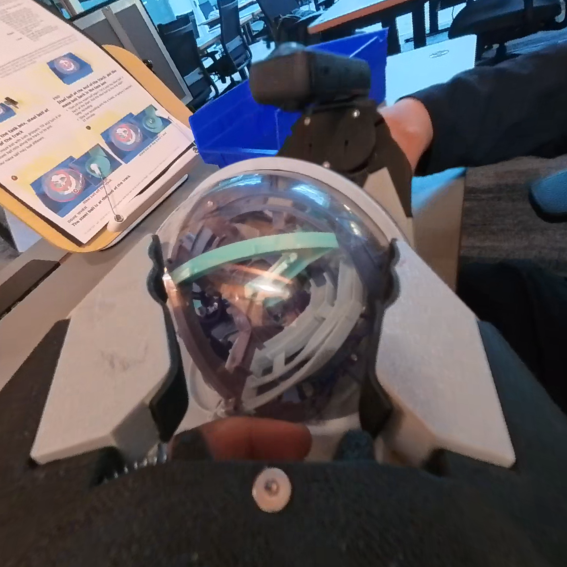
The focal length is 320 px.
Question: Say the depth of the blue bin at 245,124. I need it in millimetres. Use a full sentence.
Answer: The image puts the blue bin at 245,124 at a depth of 589 mm.

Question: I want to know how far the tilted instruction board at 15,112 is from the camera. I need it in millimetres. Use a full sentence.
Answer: Looking through the camera, the tilted instruction board at 15,112 is about 415 mm away.

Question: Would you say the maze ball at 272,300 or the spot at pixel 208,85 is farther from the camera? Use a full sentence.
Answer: Depth comparison of the maze ball at 272,300 and the spot at pixel 208,85: the farther is the spot at pixel 208,85.

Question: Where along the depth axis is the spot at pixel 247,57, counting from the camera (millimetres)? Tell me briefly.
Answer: The spot at pixel 247,57 sits 3788 mm from the camera.

